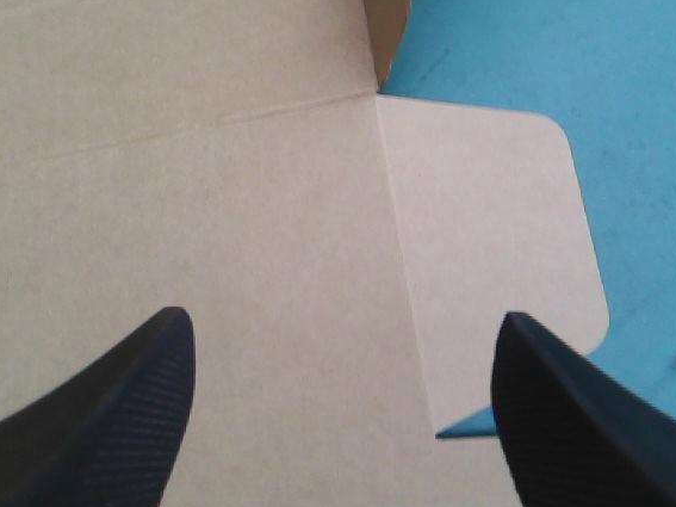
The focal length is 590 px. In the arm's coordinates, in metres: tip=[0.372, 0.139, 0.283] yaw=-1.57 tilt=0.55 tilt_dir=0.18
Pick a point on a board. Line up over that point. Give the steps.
Board: at (197, 202)
Going straight down, the gripper lands at: (376, 322)
Offset right in the picture: about -0.104 m
Offset up in the picture: about 0.065 m
Picture right, in the arm's axes = (cos(yaw), sin(yaw)) = (cos(-1.57), sin(-1.57)) = (0.001, -1.000)
Picture up, in the arm's axes = (-sin(yaw), cos(yaw)) = (1.000, 0.001)
Move = offset right * picture right + offset up * picture up = -0.104 * (0.001, -1.000) + 0.065 * (1.000, 0.001) = (0.065, 0.104) m
New position = tip + move = (0.372, 0.139) + (0.065, 0.104) = (0.437, 0.243) m
Length of the move = sqrt(0.065^2 + 0.104^2) = 0.123 m
Already lined up (within 0.02 m)? 0.123 >= 0.02, so no
